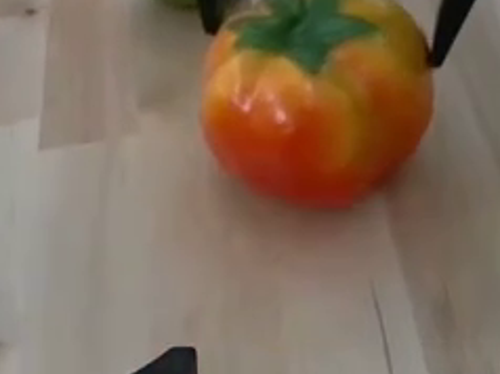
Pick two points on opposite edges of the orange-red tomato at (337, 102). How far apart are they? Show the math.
Physical span ≈ 7.4 cm
Opposite edges: (220, 33), (414, 147)
Span in the image = √((414 - 220)² + (147 - 33)²) = 225 px
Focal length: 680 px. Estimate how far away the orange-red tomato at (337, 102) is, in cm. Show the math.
Distance from the camera = focal length · physical span / span in the image = 680 · 7.4 / 225 = 22.4 cm
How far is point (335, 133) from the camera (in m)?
0.21
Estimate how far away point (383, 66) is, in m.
0.21
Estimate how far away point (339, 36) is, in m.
0.21
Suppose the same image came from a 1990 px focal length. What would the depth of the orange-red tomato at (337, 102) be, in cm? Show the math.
Distance from the camera = focal length · physical span / span in the image = 1990 · 7.4 / 225 = 65.4 cm
